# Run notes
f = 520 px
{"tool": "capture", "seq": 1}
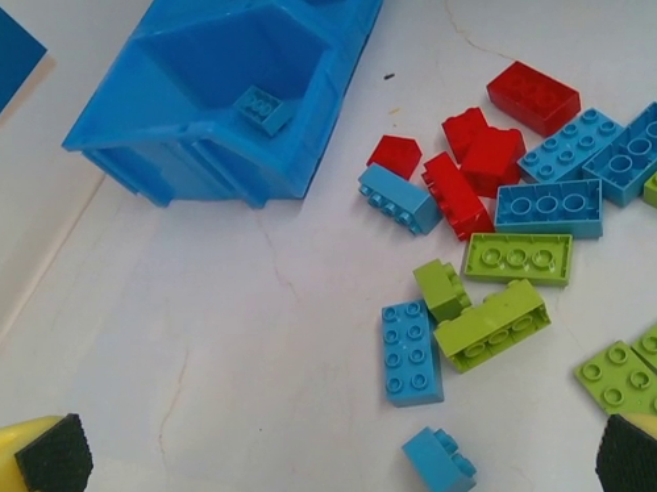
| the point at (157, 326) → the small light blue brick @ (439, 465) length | 297 millimetres |
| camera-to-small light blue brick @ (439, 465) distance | 274 millimetres |
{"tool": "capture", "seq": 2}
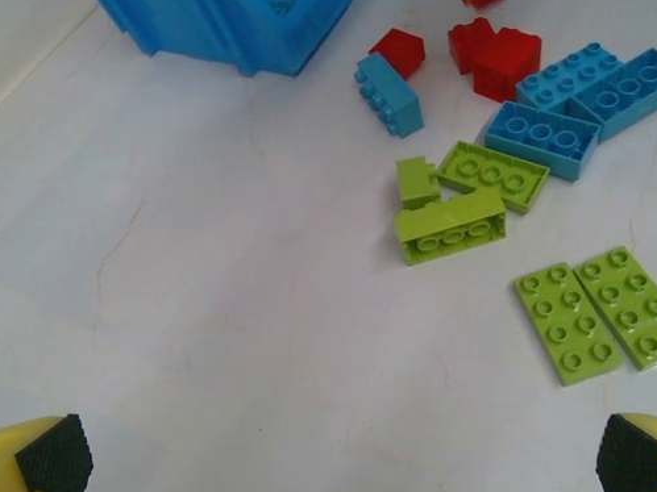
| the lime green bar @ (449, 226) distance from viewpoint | 302 millimetres |
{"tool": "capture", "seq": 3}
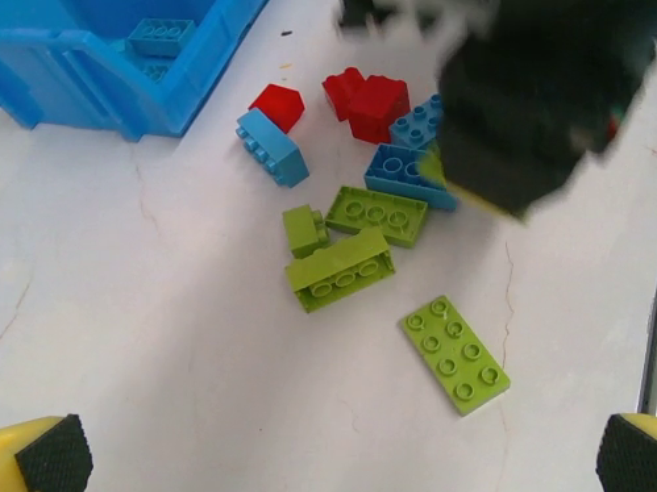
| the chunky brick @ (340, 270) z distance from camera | 308 millimetres |
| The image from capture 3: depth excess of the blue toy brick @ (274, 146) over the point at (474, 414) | 100 millimetres |
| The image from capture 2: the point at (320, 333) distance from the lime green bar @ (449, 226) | 104 millimetres |
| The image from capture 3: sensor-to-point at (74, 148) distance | 484 millimetres |
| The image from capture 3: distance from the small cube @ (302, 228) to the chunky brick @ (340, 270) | 43 millimetres |
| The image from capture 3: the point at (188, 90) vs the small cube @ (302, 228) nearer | The small cube @ (302, 228) |
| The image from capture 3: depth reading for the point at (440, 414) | 281 millimetres |
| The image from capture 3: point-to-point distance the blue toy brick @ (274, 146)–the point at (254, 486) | 225 millimetres |
